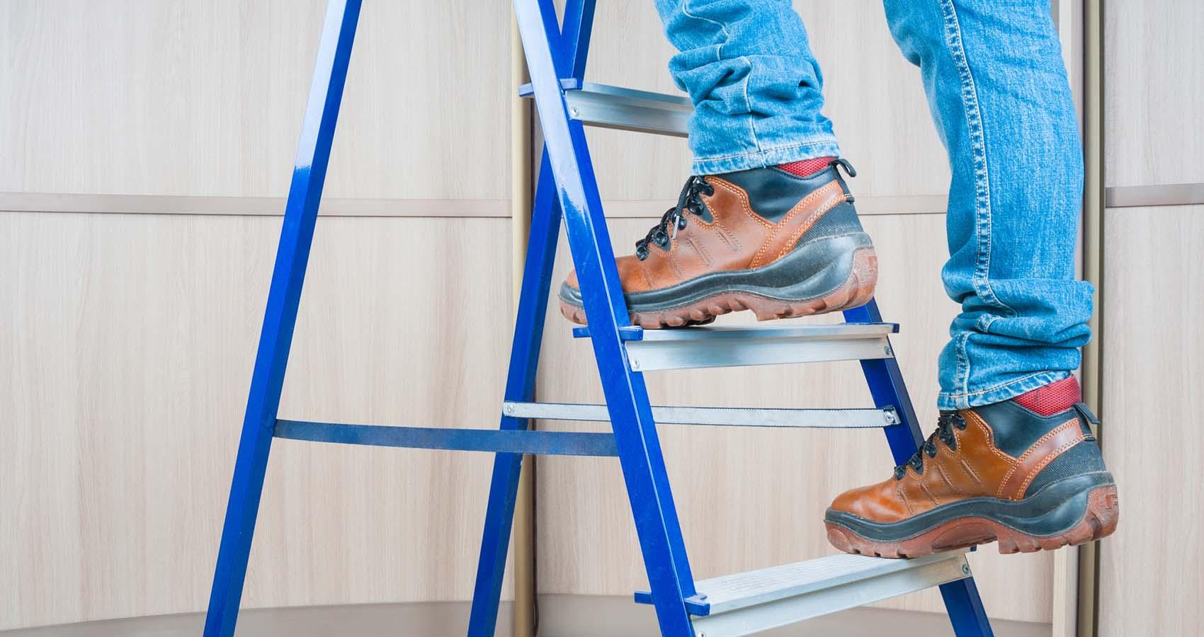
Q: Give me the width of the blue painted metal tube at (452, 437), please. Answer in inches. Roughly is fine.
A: approx. 1in
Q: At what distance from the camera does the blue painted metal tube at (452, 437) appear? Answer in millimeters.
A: approx. 1748mm
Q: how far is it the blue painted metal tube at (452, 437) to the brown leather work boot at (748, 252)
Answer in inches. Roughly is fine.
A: approx. 19in
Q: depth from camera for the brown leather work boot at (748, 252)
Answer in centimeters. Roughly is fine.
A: approx. 144cm
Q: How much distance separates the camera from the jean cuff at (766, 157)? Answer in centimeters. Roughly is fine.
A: approx. 143cm
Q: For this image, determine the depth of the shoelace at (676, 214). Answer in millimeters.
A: approx. 1503mm
